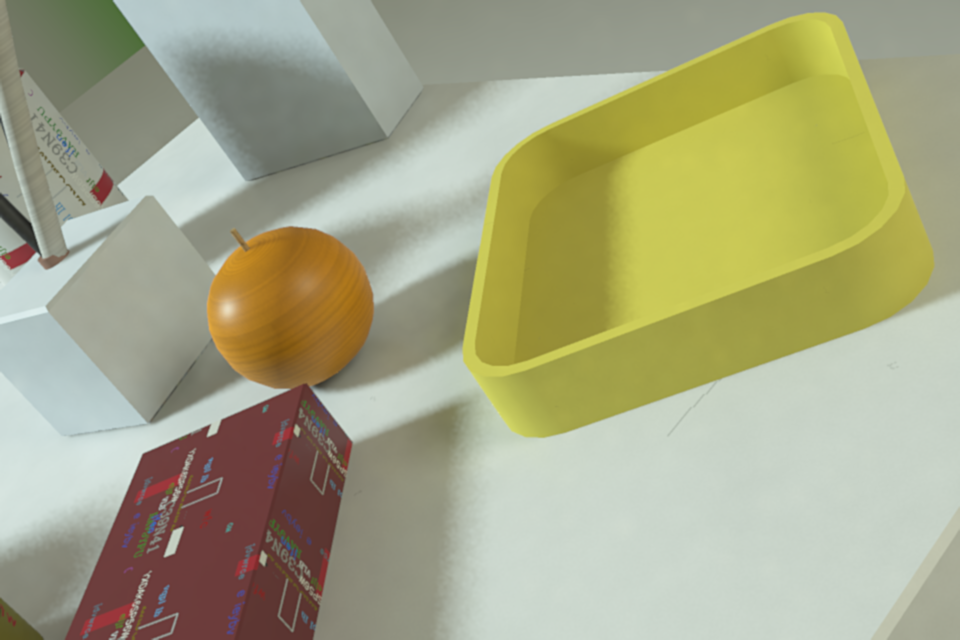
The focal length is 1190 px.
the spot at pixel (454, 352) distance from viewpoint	0.457 metres
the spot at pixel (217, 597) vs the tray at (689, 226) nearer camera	The spot at pixel (217, 597)
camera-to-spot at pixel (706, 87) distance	0.483 metres
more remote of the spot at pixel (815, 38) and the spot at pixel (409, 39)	The spot at pixel (409, 39)
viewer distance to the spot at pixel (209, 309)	0.473 metres
